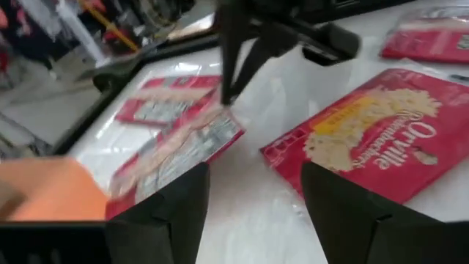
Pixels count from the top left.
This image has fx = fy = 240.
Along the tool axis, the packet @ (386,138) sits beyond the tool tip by 7 cm.
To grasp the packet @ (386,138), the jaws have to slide right.
